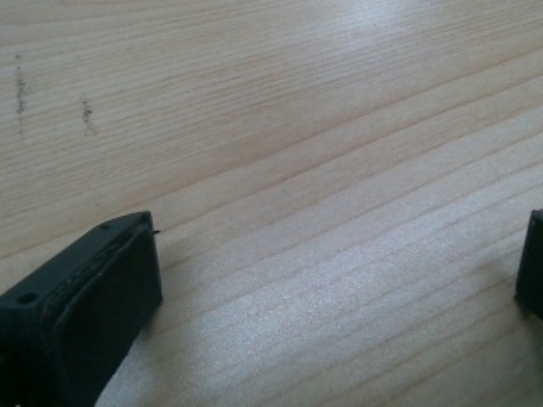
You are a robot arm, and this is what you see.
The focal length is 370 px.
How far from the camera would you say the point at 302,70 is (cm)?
Roughly 13.1 cm
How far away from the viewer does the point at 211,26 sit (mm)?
Roughly 145 mm
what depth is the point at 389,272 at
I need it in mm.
Roughly 97 mm
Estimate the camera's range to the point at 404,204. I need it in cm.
Roughly 10.5 cm
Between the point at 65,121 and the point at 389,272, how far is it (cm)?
Roughly 11.6 cm
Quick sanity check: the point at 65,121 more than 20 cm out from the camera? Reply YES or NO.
NO
